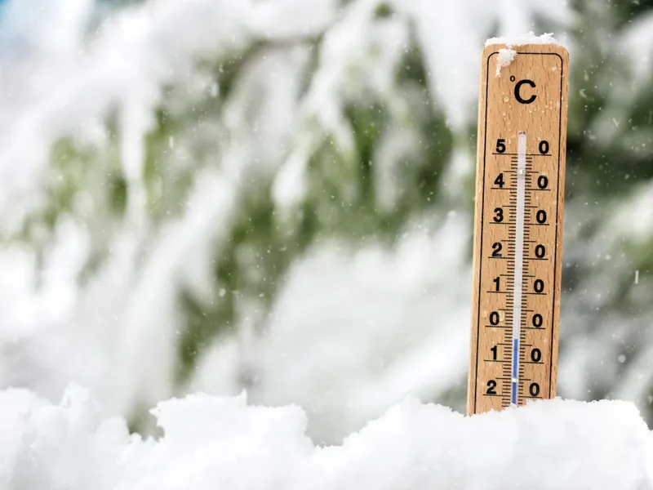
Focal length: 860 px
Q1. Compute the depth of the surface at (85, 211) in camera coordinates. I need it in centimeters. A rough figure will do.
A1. 46

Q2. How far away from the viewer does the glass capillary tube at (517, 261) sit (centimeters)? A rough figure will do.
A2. 39

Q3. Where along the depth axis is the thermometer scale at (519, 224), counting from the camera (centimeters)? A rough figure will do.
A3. 39

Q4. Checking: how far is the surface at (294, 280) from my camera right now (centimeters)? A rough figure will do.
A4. 46

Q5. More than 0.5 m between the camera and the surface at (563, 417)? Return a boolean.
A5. False

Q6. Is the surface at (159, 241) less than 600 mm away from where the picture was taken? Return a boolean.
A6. True

